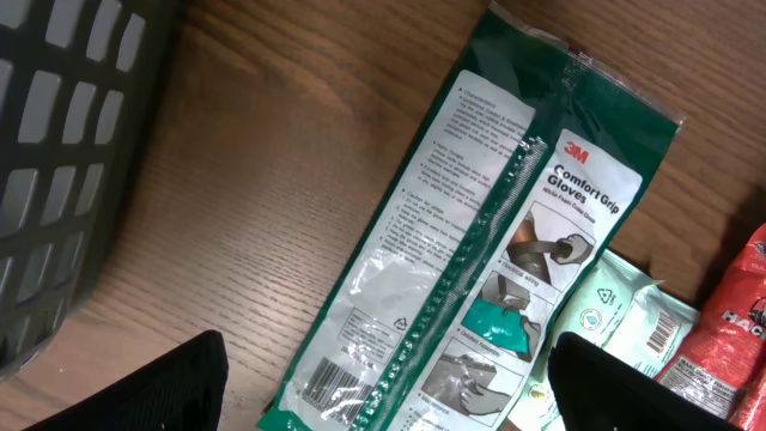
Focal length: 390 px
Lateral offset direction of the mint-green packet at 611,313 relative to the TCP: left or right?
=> Right, that's it.
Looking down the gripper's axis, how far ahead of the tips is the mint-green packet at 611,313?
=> Around 114 millimeters to go.
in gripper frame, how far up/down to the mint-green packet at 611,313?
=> Go 84 millimeters down.
